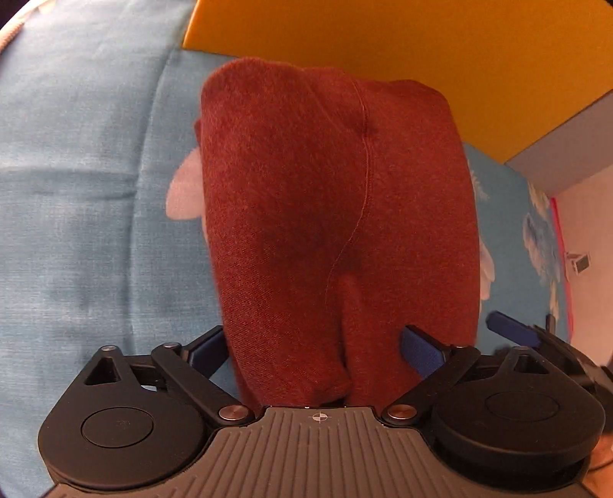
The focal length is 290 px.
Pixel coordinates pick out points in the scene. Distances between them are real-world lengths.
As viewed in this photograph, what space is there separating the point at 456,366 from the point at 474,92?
1.192 ft

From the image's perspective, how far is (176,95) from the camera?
15.4 cm

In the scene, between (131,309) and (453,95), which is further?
(453,95)

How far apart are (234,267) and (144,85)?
0.485 feet

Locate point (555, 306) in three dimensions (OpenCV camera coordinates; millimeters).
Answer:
(512, 98, 447)

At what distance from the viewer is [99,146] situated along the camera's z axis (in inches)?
4.82

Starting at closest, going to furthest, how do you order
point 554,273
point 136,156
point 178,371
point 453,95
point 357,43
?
point 178,371 → point 136,156 → point 357,43 → point 453,95 → point 554,273

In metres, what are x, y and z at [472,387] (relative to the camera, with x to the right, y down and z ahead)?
(0.041, 0.033, 0.061)

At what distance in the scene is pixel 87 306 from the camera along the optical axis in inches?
4.27

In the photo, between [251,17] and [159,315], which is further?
[251,17]

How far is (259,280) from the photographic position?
118 millimetres

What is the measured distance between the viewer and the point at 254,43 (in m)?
0.18

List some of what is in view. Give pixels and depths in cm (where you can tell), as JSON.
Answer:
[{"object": "blue flowered bedsheet", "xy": [84, 191], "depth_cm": 11.6}, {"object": "orange panel", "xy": [421, 48], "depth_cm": 21.7}, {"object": "red garment", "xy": [337, 230]}]

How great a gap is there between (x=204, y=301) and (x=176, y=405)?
86 mm

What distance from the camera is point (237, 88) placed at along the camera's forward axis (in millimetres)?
112

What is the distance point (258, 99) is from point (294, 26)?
0.439 feet

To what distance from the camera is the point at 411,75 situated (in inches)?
9.85

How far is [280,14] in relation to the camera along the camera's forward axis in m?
0.16
